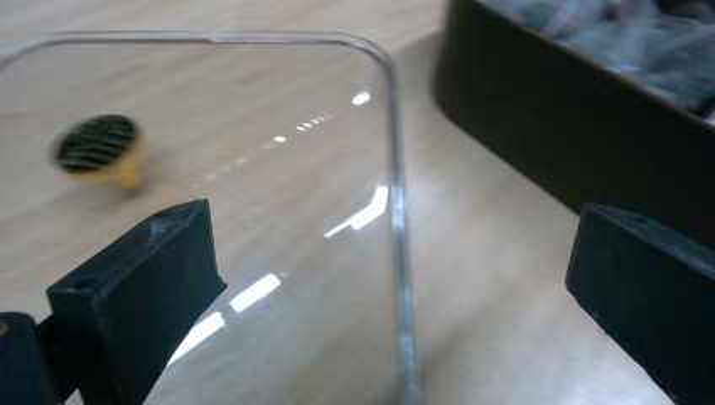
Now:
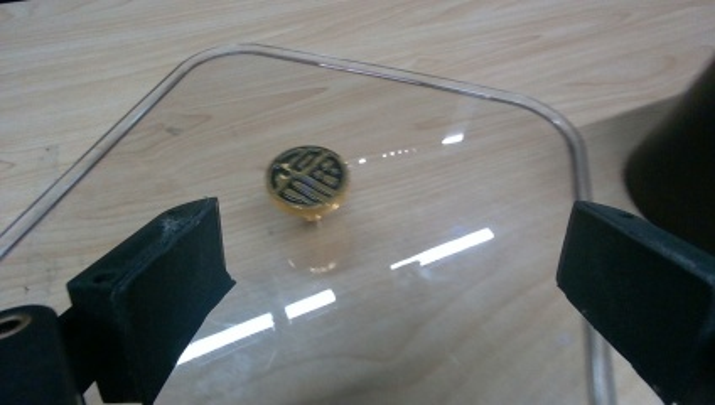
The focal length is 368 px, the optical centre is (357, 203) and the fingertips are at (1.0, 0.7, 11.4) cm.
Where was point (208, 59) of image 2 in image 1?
[16, 57]
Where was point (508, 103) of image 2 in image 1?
[330, 43]
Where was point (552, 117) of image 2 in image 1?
[369, 47]
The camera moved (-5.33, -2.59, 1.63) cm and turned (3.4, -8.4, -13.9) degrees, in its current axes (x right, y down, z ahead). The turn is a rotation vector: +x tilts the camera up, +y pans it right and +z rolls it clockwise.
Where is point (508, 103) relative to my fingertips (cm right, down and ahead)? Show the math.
Match in image 1: (330, 43)
Lens distortion: small
Without the rotation = (330, 43) rotated by (-3.4, 8.4, 13.9) degrees = (420, 72)
Disparity in x = 420 − 508 = -88 px
Pixels from centre = 420 − 357 = 63 px
Depth = (focal length × move right − pixels from centre × move ahead) / disparity = (368 × (-5.33) − 63 × 1.63) / (-88) = (-1961.44 − 102.69) / (-88) = -2064.13 / (-88) = 23.5 cm
Right of the camera = (x − centre x) × depth / focal length = (508 − 357) × 23.5 / 368 = 9.6 cm
Down from the camera = (y − centre y) × depth / focal length = (103 − 203) × 23.5 / 368 = -6.4 cm
From the fingertips = (right, down, depth) − fingertips = (9.6, -6.4, 23.5) − (1.0, 0.7, 11.4) = (8.6, -7.1, 12.1) cm
Between the fingers? no
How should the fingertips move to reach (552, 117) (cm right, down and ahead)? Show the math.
Match in image 1: (369, 47)
Lens distortion: small
Without the rotation = (369, 47) rotated by (-3.4, 8.4, 13.9) degrees = (457, 83)
Disparity in x = 457 − 552 = -95 px
Pixels from centre = 457 − 357 = 100 px
Depth = (focal length × move right − pixels from centre × move ahead) / disparity = (368 × (-5.33) − 100 × 1.63) / (-95) = (-1961.44 − 163) / (-95) = -2124.44 / (-95) = 22.4 cm
Right of the camera = (x − centre x) × depth / focal length = (552 − 357) × 22.4 / 368 = 11.9 cm
Down from the camera = (y − centre y) × depth / focal length = (117 − 203) × 22.4 / 368 = -5.2 cm
From the fingertips = (right, down, depth) − fingertips = (11.9, -5.2, 22.4) − (1.0, 0.7, 11.4) = (10.9, -5.9, 11.0) cm
Between the fingers? no
